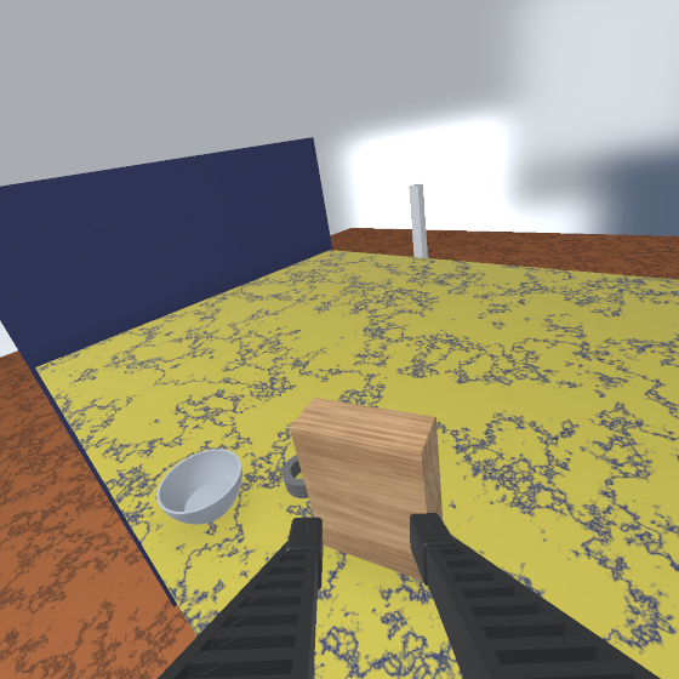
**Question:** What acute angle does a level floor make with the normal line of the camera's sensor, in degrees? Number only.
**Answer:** 26

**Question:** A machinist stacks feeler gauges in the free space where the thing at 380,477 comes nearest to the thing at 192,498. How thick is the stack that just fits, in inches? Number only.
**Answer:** 3.9

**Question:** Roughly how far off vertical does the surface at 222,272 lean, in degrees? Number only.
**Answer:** 0

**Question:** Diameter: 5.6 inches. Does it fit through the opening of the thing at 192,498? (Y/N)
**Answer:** N

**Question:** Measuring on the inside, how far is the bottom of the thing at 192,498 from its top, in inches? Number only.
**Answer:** 1.3

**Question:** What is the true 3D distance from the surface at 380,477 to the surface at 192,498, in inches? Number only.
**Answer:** 10.2

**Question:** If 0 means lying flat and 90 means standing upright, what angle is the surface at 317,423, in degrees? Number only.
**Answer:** 0

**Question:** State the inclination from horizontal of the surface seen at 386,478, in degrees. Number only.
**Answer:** 90

